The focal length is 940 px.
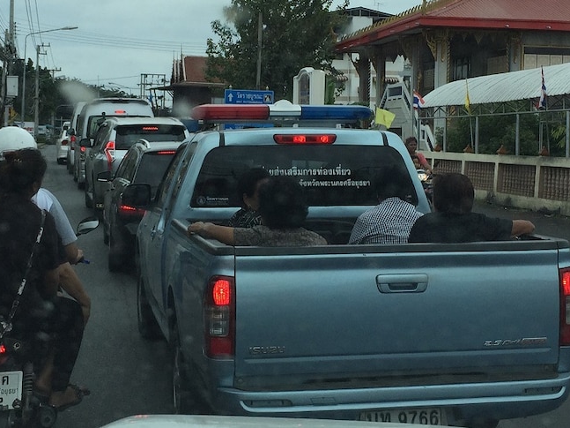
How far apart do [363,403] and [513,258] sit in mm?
995

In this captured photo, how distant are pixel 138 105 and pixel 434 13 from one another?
45.5 feet

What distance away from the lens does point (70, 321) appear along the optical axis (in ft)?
16.0

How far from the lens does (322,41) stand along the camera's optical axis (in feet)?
146

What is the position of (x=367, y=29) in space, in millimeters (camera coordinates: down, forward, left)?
(-8676, 44390, -3899)

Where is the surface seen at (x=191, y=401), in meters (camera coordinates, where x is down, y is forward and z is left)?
(1.06, 5.27, 0.53)

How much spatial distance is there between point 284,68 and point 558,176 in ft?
82.4

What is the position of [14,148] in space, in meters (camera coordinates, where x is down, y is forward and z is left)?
(-0.33, 4.76, 1.38)

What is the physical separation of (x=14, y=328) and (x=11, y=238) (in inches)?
17.7

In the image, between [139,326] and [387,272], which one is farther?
[139,326]

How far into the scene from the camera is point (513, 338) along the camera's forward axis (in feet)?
14.6

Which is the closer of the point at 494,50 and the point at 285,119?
the point at 285,119

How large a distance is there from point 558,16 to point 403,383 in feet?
128

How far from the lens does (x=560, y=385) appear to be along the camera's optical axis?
4.56 m

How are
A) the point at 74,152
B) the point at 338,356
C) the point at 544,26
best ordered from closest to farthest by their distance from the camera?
the point at 338,356 < the point at 74,152 < the point at 544,26

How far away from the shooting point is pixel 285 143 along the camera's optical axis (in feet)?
20.3

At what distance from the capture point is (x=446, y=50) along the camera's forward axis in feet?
132

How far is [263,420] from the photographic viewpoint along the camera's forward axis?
2.62 m

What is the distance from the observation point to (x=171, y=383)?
6.69 m

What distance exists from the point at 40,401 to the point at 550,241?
273cm

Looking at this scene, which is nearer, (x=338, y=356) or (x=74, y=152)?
(x=338, y=356)

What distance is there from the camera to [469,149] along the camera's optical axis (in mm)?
27410

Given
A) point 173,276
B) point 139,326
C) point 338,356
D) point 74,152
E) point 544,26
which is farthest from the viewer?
point 544,26
